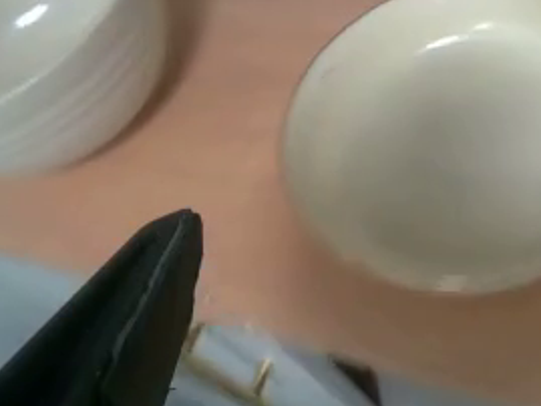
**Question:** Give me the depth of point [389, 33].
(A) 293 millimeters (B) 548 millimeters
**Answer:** A

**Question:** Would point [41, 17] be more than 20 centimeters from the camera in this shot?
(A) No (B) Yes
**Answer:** B

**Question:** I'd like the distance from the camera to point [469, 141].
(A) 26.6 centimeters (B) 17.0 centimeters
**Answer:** A

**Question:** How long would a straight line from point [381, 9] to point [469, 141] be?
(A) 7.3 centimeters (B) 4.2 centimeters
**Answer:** A

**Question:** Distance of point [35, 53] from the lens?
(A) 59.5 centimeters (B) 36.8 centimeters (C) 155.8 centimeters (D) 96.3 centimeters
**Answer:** B

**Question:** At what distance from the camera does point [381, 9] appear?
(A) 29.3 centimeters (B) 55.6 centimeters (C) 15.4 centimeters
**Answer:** A

